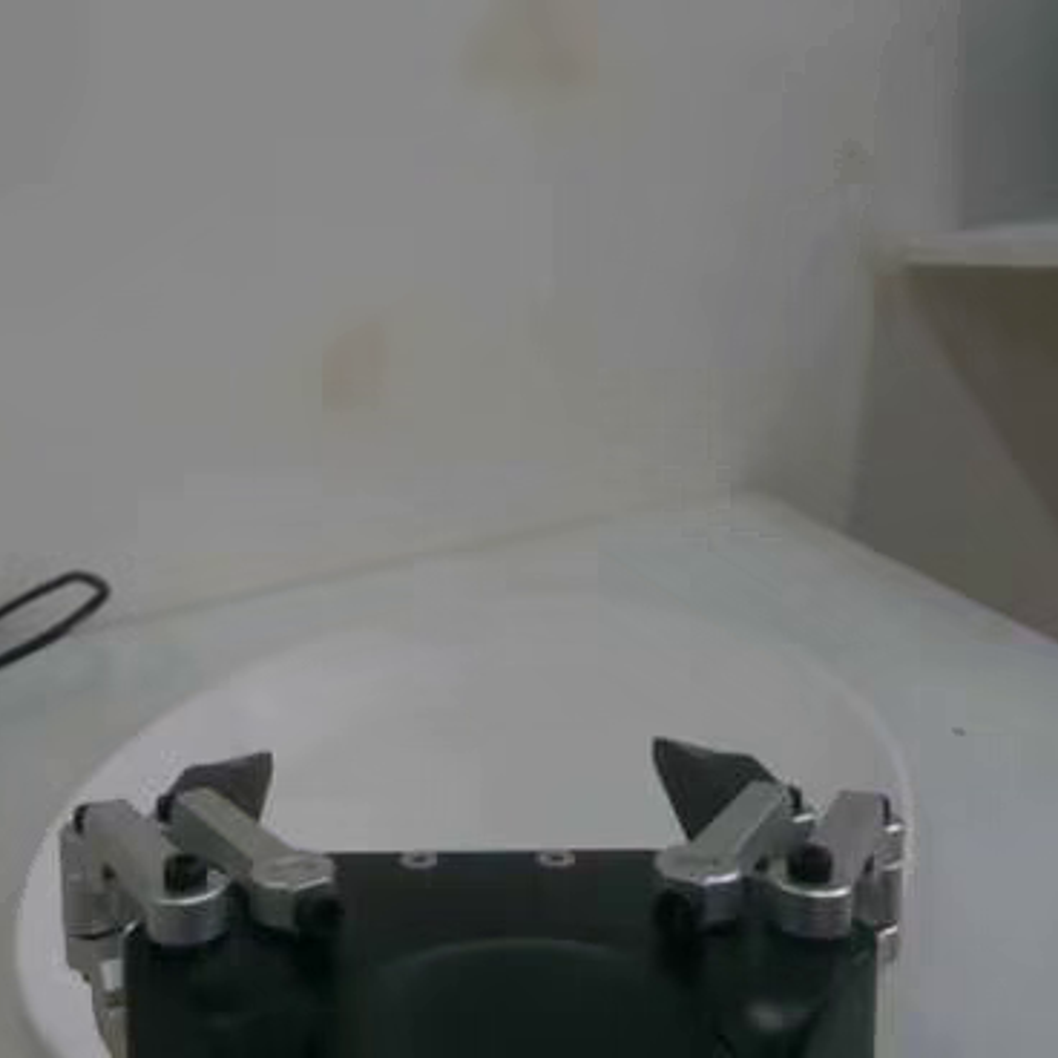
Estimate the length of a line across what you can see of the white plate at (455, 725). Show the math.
Actual size ≈ 30.7 cm
Opposite edges: (152, 726), (874, 718)
Size in the image = √((874 - 152)² + (726 - 718)²) = 722 px
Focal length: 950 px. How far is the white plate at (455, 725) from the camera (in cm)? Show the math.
Distance = focal length × actual size / size in the image = 950 × 30.7 / 722 = 40.4 cm
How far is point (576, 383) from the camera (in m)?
0.657
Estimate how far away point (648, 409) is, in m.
0.670
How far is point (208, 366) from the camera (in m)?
0.614
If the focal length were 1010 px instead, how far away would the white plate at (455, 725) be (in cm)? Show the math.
Distance = focal length × actual size / size in the image = 1010 × 30.7 / 722 = 42.9 cm
